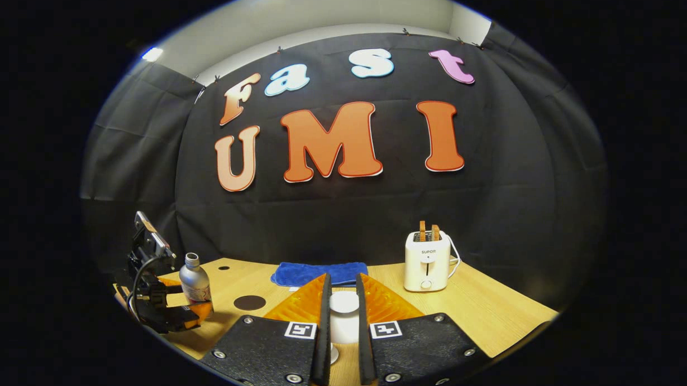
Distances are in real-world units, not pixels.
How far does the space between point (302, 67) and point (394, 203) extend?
0.812 metres

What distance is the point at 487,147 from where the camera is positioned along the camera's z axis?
0.483 metres

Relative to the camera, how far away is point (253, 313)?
0.316m

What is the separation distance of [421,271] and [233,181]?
2.621ft

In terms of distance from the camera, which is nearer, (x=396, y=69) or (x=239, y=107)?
(x=396, y=69)

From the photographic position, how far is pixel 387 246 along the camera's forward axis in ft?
1.982

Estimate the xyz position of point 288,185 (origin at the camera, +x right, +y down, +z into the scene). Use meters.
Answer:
(-0.205, -0.033, 0.643)

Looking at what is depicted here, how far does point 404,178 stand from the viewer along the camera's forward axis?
1.886 feet

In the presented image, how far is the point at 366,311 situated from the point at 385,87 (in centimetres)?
73.4

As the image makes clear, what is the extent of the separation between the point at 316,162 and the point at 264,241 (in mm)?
434

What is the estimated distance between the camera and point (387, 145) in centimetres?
57.5

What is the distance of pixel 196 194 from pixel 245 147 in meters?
0.457

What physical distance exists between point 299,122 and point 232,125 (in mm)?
393

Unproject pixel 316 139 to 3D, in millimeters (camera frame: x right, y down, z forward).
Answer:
(-95, -220, 615)

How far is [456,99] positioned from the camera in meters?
0.496

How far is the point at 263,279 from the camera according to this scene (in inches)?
21.02

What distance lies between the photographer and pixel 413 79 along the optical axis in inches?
20.85

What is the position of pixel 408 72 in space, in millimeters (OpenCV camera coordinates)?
(267, -562, 531)

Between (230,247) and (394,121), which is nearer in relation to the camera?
(394,121)

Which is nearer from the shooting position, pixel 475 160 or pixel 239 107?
pixel 475 160

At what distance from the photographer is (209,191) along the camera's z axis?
2.344 ft

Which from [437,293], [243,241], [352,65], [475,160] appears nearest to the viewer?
[437,293]

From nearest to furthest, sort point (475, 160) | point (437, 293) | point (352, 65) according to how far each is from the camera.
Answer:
point (437, 293) < point (475, 160) < point (352, 65)
